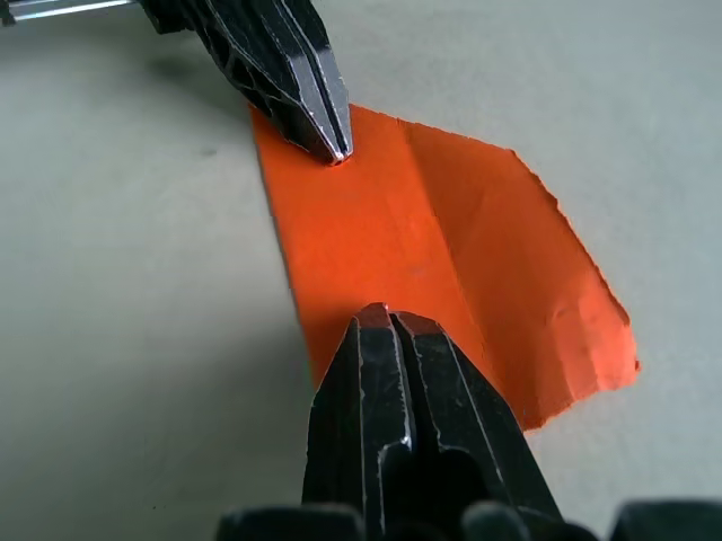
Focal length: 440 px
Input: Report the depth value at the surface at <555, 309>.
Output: 4.3 in
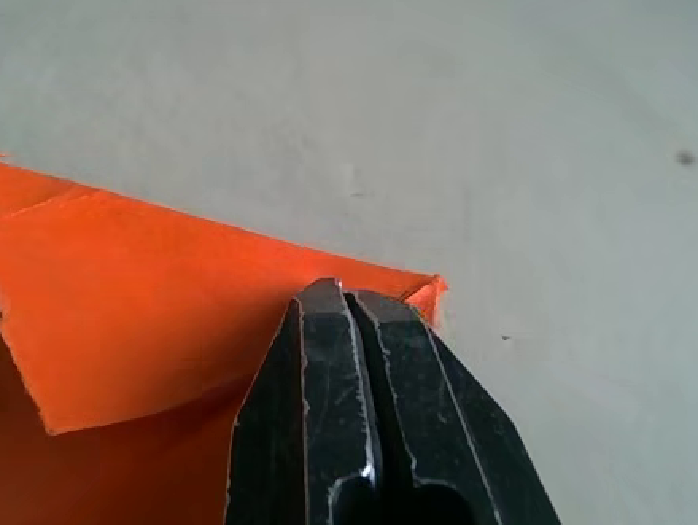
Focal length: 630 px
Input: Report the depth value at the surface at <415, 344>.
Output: 3.0 in
